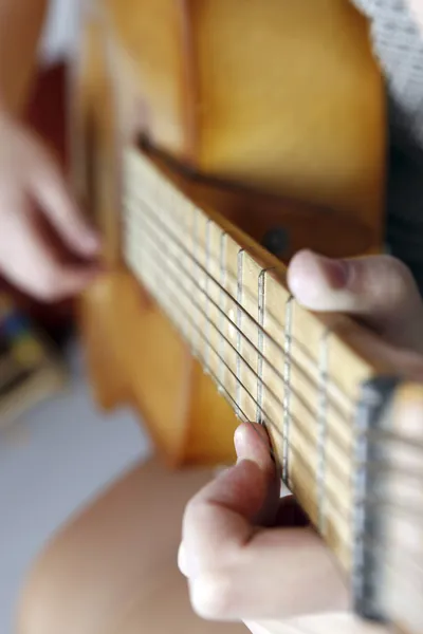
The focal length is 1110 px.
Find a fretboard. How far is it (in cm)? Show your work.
Position in the image: (254, 340)
Edge pixels: (127, 153), (349, 569)
Span in pixels = sqrt((349 - 127)**2 + (569 - 153)**2) = 472 px
Physical span ~ 13.5 cm
Depth = focal length * physical span / span in pixels = 1110 * 13.5 / 472 = 31.7 cm
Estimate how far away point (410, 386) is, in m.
0.258
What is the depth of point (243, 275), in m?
0.324
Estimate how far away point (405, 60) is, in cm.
40.3
